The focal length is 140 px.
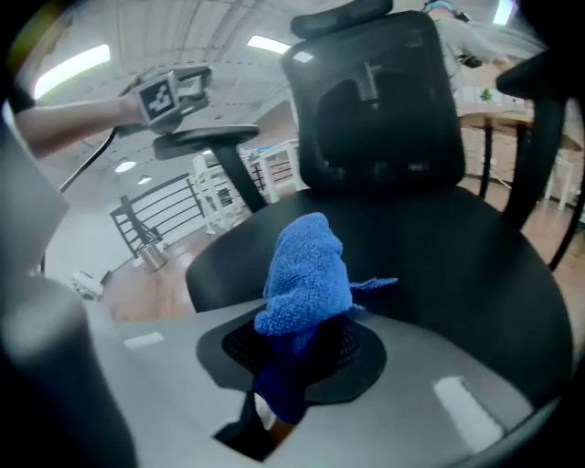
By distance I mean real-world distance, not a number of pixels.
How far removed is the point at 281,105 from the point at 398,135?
14.192 ft

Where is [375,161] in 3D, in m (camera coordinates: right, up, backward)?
(0.216, 0.190, -0.322)

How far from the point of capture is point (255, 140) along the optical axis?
14.541 ft

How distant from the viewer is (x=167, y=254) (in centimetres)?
148.3

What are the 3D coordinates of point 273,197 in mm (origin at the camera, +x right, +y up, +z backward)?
(-263, 399, -1608)

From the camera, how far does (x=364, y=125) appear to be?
0.912 feet

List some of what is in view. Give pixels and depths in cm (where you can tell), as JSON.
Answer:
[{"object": "cloth", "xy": [306, 274], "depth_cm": 7.9}, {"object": "seat", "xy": [439, 247]}]

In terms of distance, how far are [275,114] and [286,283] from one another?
4.76 m

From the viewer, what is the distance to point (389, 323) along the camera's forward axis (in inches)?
2.33

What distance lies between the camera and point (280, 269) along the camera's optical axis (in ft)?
0.28

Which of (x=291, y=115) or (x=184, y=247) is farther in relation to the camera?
(x=291, y=115)

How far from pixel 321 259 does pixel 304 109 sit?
0.45 m

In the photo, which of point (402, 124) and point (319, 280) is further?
point (402, 124)

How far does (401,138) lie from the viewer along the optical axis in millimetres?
250

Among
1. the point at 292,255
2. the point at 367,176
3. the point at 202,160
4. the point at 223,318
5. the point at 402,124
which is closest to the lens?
the point at 223,318

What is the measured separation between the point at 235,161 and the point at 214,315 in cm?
31.2

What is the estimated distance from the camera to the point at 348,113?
0.28m

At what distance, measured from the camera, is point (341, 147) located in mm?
338
